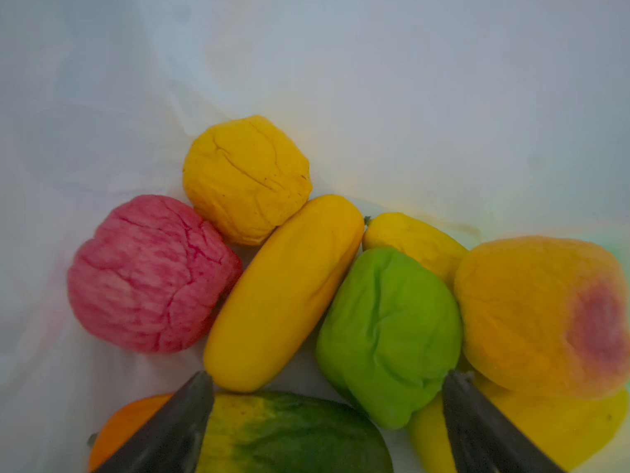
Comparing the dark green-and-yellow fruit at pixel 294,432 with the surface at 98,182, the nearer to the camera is the dark green-and-yellow fruit at pixel 294,432.
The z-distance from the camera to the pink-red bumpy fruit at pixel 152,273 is 12.4 cm.
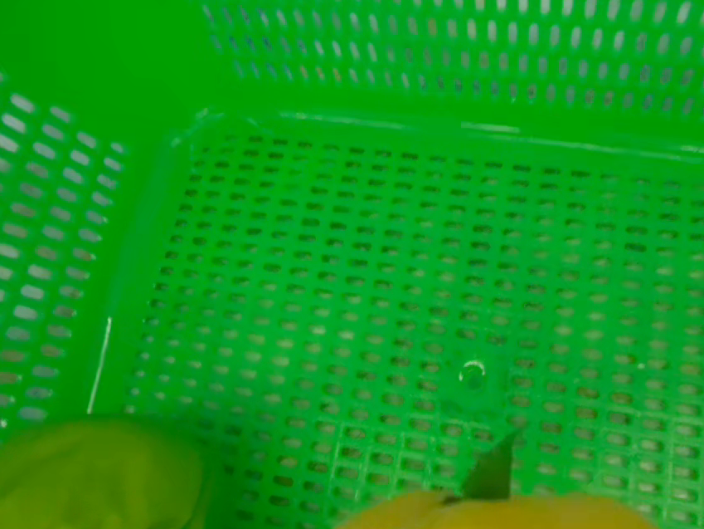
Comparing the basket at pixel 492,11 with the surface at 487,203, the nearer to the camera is the basket at pixel 492,11.
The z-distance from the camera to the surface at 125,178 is 25.3 cm.
